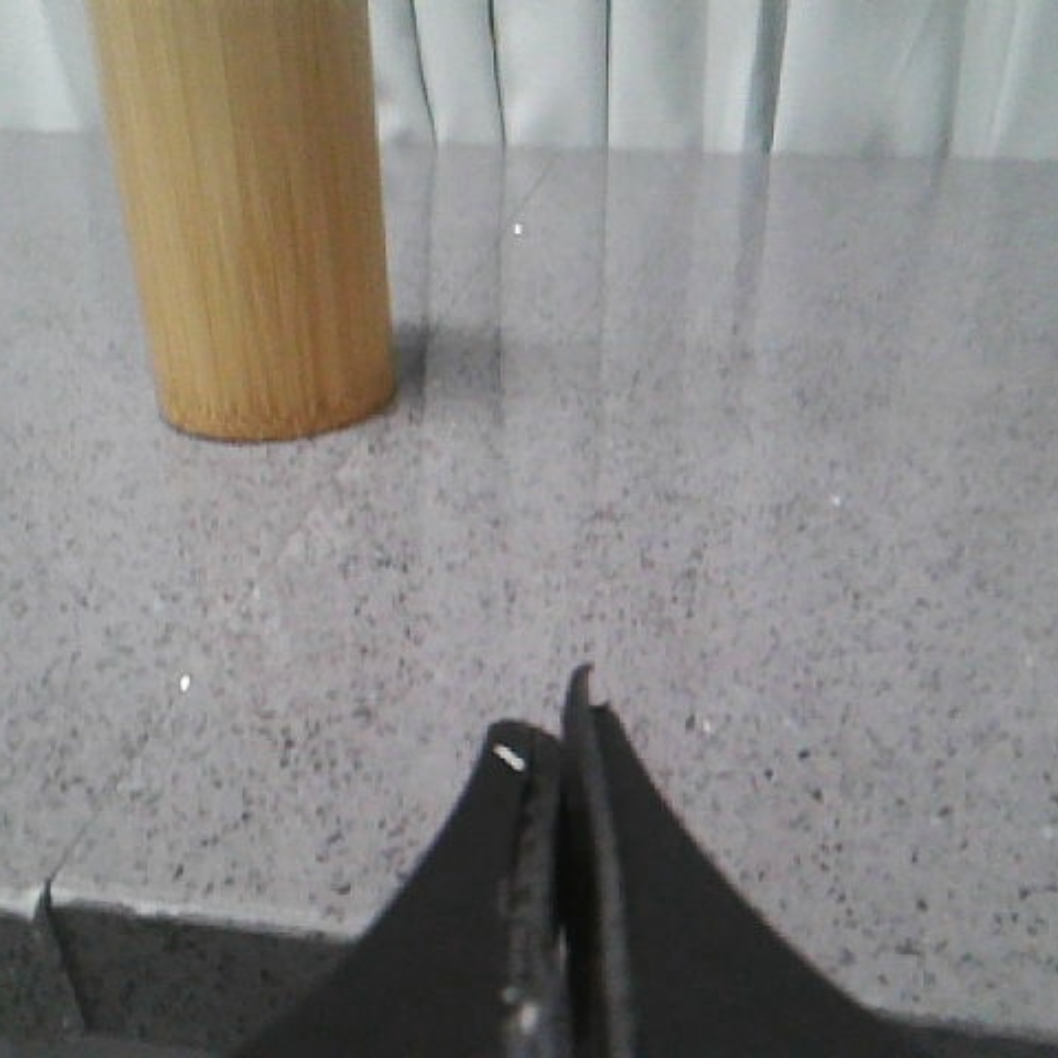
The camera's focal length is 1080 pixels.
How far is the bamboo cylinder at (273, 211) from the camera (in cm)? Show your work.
Actual span ≈ 7.6 cm
Edges: (126, 224), (381, 203)
Span in the image = √((381 − 126)² + (224 − 203)²) = 256 px
Depth = focal length × actual span / span in the image = 1080 × 7.6 / 256 = 32.1 cm
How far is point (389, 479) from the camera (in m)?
0.326
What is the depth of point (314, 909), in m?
0.188
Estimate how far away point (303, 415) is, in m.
0.346
